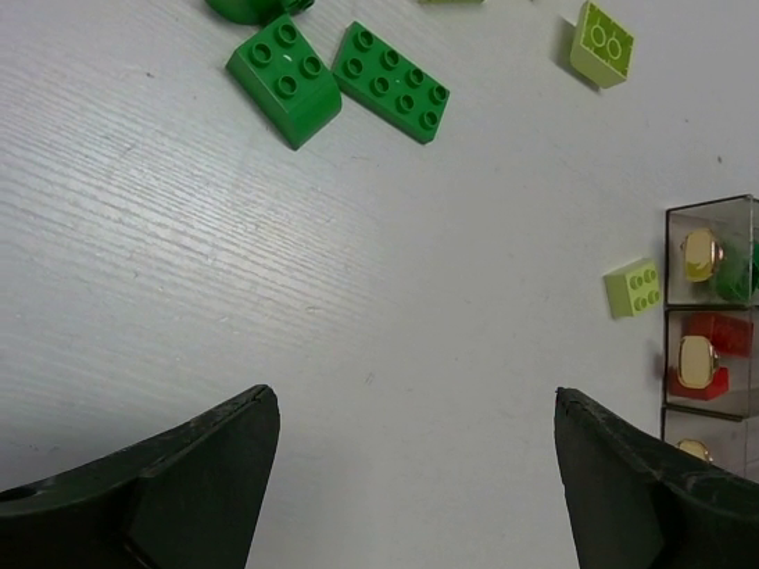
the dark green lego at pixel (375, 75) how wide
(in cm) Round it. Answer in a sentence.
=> A gripper closing on the dark green lego at pixel (375, 75) needs an opening of about 3 centimetres.
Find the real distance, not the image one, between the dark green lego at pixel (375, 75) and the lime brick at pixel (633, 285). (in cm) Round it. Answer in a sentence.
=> The estimated distance from the lime brick at pixel (633, 285) to the dark green lego at pixel (375, 75) is 22 centimetres.
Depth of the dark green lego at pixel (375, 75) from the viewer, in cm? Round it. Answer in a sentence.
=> The range from the camera to the dark green lego at pixel (375, 75) is 28 centimetres.
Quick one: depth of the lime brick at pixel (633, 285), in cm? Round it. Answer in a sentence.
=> The estimated depth of the lime brick at pixel (633, 285) from the camera is 38 centimetres.
